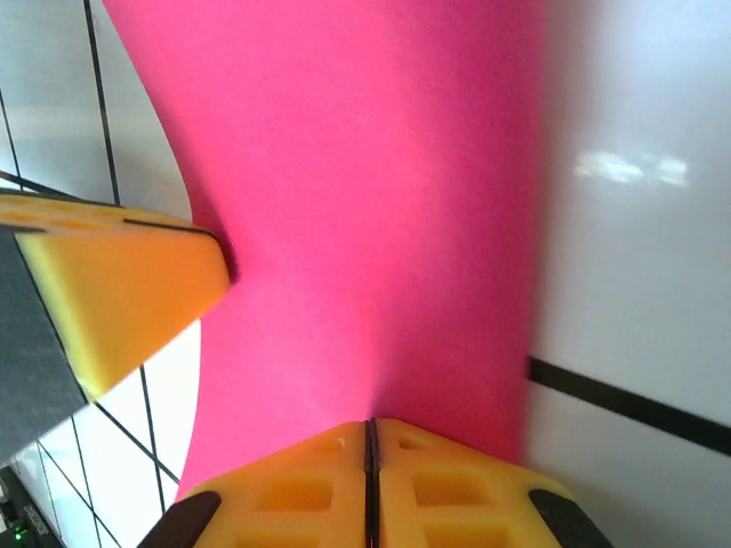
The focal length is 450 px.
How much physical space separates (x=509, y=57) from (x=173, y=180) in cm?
9.4

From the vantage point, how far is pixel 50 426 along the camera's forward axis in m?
0.09

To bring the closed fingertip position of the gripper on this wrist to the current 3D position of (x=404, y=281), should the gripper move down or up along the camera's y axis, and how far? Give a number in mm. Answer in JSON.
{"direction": "up", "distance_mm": 34}

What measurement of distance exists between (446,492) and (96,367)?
70mm

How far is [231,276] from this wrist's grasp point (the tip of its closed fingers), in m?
0.05

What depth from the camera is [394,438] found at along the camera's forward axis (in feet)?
0.26

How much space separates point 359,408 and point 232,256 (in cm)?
4.8

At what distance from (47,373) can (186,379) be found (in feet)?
0.20

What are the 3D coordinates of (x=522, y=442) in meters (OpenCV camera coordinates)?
(0.026, 0.027, 0.073)

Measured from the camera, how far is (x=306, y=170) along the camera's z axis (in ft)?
0.28

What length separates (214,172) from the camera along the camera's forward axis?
0.351 feet

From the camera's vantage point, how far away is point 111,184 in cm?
14.5

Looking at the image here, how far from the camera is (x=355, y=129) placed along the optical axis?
0.08 m

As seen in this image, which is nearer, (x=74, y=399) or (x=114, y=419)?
(x=74, y=399)

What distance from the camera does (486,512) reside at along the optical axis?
58 millimetres

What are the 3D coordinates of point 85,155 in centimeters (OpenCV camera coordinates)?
(-9.6, -4.2, 15.3)

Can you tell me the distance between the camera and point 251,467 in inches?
2.79

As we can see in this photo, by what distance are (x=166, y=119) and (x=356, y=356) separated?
0.08 m

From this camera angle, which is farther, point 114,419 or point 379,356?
point 114,419

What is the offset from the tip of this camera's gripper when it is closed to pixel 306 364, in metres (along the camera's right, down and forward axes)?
(-0.015, -0.015, 0.008)

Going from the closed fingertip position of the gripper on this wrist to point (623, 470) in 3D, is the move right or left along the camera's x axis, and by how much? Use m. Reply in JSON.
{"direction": "right", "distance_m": 0.035}

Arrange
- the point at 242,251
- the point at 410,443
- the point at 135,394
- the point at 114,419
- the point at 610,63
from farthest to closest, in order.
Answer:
the point at 114,419
the point at 135,394
the point at 242,251
the point at 410,443
the point at 610,63

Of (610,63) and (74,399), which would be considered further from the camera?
(74,399)

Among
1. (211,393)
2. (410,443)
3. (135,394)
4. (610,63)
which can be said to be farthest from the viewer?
(135,394)

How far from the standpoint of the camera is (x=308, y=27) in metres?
0.08

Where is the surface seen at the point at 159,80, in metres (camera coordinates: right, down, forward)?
(-0.052, -0.050, 0.113)

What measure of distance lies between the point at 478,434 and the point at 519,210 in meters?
0.04
